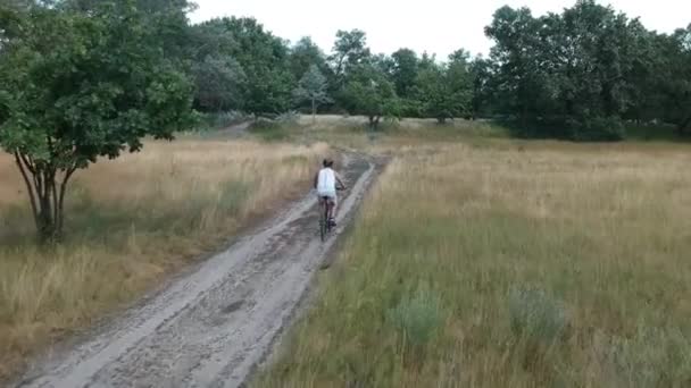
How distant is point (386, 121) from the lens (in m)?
72.5

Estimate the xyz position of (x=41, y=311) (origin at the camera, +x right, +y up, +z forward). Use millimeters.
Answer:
(-3711, -1436, 7684)

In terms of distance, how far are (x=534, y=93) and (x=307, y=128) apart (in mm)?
24654

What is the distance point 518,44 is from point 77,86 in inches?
2517

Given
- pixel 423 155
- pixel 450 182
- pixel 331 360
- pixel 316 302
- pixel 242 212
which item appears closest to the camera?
pixel 331 360

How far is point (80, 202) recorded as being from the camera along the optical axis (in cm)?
1559

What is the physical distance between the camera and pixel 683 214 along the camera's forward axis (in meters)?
15.1

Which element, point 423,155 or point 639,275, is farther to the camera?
point 423,155

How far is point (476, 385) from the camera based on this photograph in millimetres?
5375

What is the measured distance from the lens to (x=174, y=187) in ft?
59.6

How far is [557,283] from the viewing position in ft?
28.3

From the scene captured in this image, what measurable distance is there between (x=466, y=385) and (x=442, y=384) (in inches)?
7.9

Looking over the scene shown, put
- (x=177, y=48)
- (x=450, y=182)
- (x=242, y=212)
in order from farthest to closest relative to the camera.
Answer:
(x=177, y=48)
(x=450, y=182)
(x=242, y=212)

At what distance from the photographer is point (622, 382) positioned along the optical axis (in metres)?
5.32

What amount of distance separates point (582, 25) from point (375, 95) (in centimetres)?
2293

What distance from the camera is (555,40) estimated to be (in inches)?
2650

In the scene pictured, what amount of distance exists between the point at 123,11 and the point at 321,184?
5385 millimetres

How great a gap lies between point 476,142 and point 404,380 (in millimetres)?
53899

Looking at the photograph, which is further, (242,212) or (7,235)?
(242,212)

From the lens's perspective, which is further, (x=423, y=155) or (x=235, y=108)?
(x=235, y=108)

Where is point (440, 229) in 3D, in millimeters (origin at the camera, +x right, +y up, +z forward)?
(1942, -733, 12883)

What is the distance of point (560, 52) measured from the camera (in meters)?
67.1

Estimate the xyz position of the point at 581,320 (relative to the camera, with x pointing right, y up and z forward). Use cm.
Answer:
(269, -145, 719)
